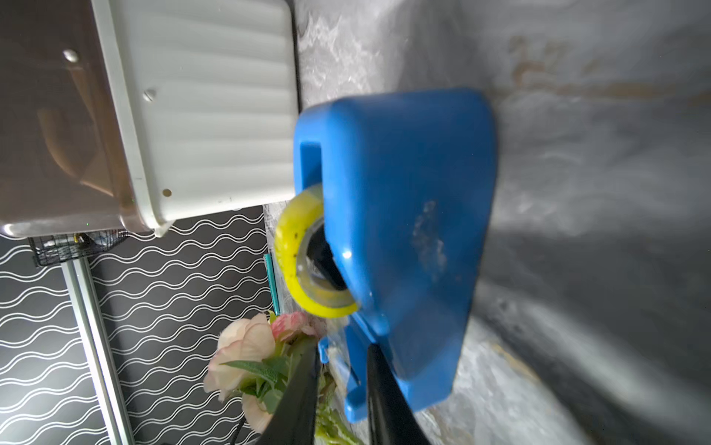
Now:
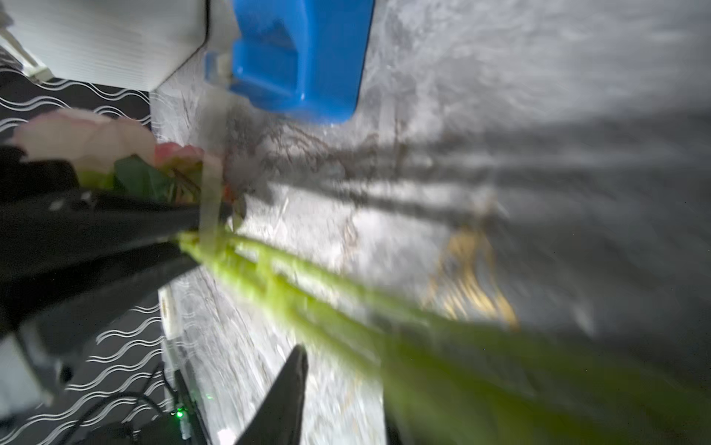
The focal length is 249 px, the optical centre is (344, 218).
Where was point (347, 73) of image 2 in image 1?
[439, 391]
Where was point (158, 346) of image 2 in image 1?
hidden
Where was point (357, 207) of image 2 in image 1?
out of view
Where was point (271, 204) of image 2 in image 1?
hidden
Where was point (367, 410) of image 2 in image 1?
out of view
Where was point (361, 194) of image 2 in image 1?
out of view
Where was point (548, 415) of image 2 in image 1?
out of view
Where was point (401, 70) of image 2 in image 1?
[497, 423]
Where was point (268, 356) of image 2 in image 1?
out of view
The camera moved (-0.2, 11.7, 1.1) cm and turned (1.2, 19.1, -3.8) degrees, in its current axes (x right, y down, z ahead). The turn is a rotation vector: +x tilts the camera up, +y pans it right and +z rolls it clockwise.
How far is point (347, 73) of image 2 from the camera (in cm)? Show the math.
In image 1: (439, 391)
Lens distortion: small, but non-square pixels can throw off triangulation
Depth: about 9.2 cm
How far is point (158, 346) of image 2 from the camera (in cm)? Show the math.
In image 1: hidden, so can't triangulate
Depth: about 65.1 cm
